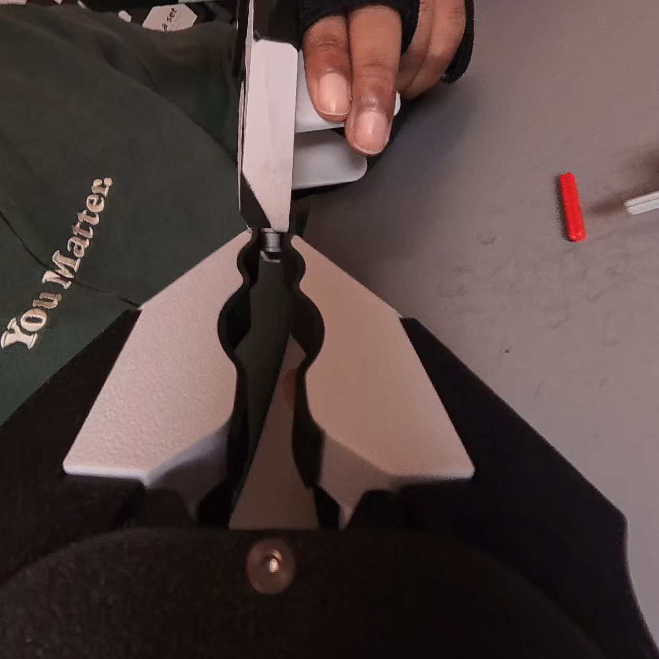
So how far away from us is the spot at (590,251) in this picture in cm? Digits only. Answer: 15.4
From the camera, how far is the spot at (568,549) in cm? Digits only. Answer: 6.4
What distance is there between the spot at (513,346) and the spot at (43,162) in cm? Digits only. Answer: 28.0
